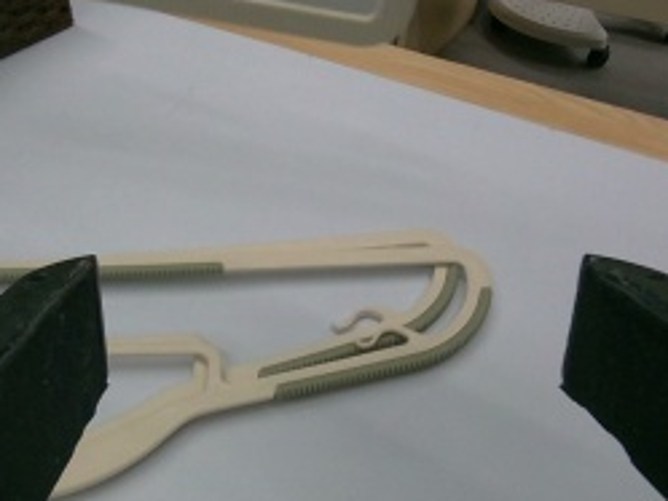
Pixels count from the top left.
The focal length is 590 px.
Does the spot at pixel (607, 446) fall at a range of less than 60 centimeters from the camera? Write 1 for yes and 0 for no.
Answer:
1
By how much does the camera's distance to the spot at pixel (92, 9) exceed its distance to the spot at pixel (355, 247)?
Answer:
22.5 centimeters
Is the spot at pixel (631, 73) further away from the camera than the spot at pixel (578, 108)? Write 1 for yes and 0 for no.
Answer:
1
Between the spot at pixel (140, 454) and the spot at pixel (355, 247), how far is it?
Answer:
15.2 centimeters
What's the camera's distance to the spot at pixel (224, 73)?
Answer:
45.5 centimeters
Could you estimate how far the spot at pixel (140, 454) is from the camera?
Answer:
22.5 centimeters
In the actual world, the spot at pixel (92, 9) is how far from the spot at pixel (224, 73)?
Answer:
19.3 centimeters
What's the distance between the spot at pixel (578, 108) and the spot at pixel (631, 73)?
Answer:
149.5 centimeters
